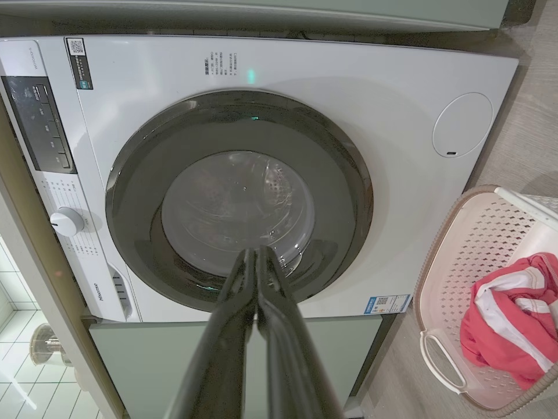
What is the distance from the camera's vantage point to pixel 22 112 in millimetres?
401

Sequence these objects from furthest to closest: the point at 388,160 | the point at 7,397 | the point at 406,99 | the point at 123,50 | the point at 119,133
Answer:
the point at 7,397 → the point at 388,160 → the point at 406,99 → the point at 119,133 → the point at 123,50

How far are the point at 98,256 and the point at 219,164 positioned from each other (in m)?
0.319

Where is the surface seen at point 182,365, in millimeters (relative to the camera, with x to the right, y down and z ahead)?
(-267, 432, 757)

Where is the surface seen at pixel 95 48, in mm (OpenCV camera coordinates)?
(-257, -226, 368)

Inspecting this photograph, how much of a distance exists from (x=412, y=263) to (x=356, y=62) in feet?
1.570

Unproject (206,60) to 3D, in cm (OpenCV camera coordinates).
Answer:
(-10.6, -21.5, 40.1)

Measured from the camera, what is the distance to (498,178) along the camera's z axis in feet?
1.841

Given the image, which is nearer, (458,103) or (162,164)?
(162,164)

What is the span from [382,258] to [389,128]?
0.995ft

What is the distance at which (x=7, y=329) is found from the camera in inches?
47.11

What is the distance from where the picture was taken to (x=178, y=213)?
537 mm

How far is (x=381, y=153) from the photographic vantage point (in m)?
0.529

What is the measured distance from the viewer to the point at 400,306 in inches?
30.64

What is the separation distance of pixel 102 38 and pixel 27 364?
1.415 metres

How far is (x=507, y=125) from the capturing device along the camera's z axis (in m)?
0.539

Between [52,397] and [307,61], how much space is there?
4.708 feet

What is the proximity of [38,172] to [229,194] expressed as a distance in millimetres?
340

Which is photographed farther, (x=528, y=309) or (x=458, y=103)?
(x=458, y=103)

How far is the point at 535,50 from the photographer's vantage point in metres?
0.486

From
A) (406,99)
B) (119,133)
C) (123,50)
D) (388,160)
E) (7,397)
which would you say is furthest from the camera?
(7,397)

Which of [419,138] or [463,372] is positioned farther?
[419,138]

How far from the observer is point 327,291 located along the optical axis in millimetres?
696
